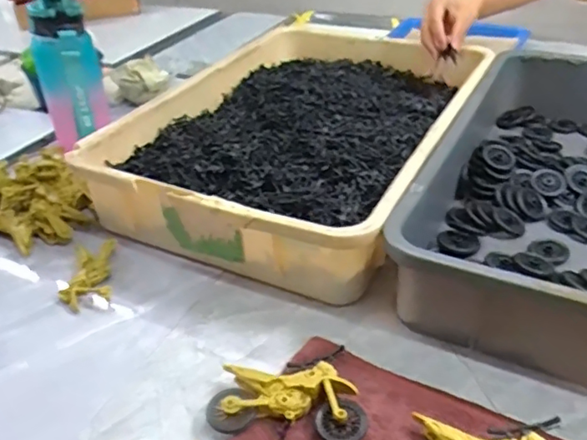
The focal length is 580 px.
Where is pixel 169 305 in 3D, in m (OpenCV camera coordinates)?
(-0.121, 0.084, 0.560)

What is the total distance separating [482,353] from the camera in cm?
49.1

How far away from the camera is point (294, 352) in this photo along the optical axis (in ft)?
1.626

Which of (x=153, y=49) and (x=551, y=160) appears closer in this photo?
(x=551, y=160)

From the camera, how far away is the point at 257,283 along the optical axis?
1.884 ft

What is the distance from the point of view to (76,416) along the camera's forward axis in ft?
1.512

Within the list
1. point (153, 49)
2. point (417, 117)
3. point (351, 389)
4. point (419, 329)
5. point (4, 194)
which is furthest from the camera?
point (153, 49)

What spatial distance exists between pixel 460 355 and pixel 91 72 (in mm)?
575

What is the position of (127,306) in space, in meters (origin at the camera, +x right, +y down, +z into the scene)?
(-0.163, 0.085, 0.563)

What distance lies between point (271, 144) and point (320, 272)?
0.230 metres

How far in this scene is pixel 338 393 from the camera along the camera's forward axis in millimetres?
446

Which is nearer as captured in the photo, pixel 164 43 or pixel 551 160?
pixel 551 160

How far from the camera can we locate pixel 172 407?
0.460m

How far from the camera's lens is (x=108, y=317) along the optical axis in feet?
1.810

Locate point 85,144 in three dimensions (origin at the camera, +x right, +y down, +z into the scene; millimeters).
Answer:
(-232, -85, 638)

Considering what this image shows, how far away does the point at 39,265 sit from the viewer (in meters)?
0.621

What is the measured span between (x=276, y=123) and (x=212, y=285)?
255 millimetres

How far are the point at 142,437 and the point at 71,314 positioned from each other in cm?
17.4

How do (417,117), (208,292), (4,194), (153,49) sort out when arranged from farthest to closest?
(153,49)
(417,117)
(4,194)
(208,292)

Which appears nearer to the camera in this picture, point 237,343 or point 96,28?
point 237,343

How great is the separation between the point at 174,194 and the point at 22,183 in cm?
24.7

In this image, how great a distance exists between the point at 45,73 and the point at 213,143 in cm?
30.5

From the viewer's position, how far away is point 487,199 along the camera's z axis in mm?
650
